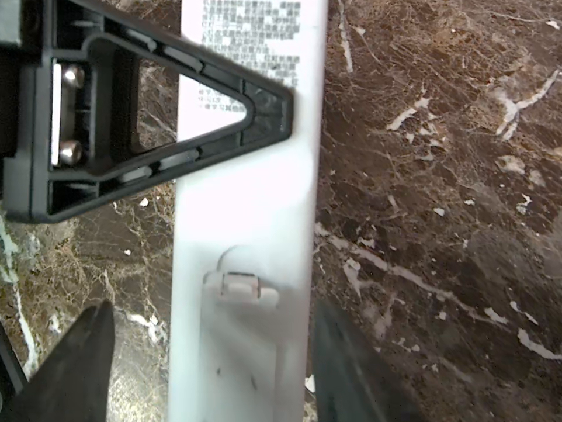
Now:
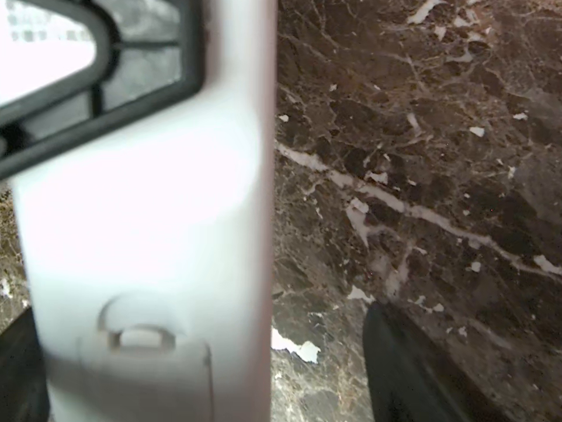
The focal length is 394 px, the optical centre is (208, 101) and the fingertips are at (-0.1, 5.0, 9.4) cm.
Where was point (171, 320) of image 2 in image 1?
[258, 267]
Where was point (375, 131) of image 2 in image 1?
[364, 207]
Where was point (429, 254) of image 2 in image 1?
[407, 304]
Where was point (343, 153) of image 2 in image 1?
[341, 222]
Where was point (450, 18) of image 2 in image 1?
[417, 128]
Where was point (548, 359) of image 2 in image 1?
[500, 391]
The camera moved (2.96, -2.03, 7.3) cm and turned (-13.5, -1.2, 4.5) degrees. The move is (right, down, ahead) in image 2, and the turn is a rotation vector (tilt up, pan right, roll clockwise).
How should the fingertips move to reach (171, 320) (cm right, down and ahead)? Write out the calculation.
Same point in image 1: (258, 267)
Lens distortion: small
Without the rotation = (258, 267) rotated by (13.5, 1.2, -4.5) degrees = (271, 162)
Shift in y = 162 - 320 = -158 px
Pixels from centre = 162 - 101 = 61 px
Depth = (focal length * move down - pixels from centre * move ahead) / shift = (394 * (-2.03) - 61 * 7.3) / (-158) = (-799.82 - 445.3) / (-158) = -1245.12 / (-158) = 7.9 cm
Right of the camera ~ -0.7 cm
Down from the camera ~ 4.1 cm
From the fingertips = (right, down, depth) - fingertips = (-0.7, 4.1, 7.9) - (-0.1, 5.0, 9.4) = (-0.6, -0.9, -1.5) cm
Between the fingers? maybe
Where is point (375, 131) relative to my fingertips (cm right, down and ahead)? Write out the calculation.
Same point in image 1: (364, 207)
Lens distortion: small, but non-square pixels can throw off triangulation
Estimated depth ~ 20.8 cm
Right of the camera = (x - centre x) * depth / focal length = (375 - 208) * 20.8 / 394 = 8.8 cm
Down from the camera = (y - centre y) * depth / focal length = (131 - 101) * 20.8 / 394 = 1.6 cm
From the fingertips = (right, down, depth) - fingertips = (8.8, 1.6, 20.8) - (-0.1, 5.0, 9.4) = (8.9, -3.4, 11.4) cm
Between the fingers? no
